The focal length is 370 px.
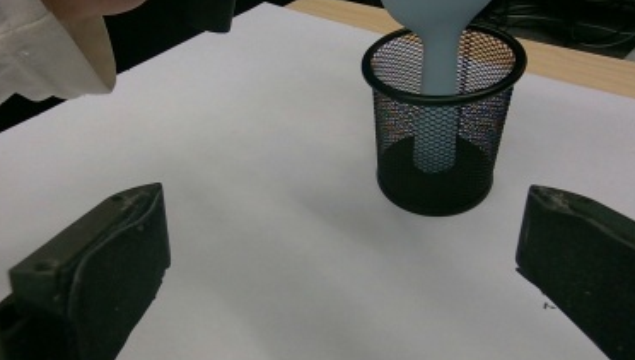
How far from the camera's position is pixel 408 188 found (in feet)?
0.811

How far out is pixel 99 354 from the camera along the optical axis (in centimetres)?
6.1

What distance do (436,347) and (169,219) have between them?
21.1 cm

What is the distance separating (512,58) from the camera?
0.673 feet

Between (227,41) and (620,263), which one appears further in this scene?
(227,41)

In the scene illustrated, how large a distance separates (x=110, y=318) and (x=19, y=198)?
1.215ft

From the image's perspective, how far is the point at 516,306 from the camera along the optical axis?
205 mm

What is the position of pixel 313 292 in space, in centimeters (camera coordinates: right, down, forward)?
(-0.3, 7.0, 23.0)

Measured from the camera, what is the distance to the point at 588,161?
0.874 ft

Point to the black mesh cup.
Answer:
(442, 123)

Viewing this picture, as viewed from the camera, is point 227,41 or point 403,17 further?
point 227,41

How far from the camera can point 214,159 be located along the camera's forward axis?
0.336 m

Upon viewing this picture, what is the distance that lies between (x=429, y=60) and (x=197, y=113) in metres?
0.260

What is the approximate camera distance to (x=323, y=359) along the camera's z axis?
202mm

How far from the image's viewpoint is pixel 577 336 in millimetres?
190

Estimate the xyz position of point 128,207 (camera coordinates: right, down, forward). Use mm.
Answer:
(-37, 5, 71)

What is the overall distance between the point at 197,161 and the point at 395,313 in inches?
8.64

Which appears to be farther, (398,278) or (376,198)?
(376,198)
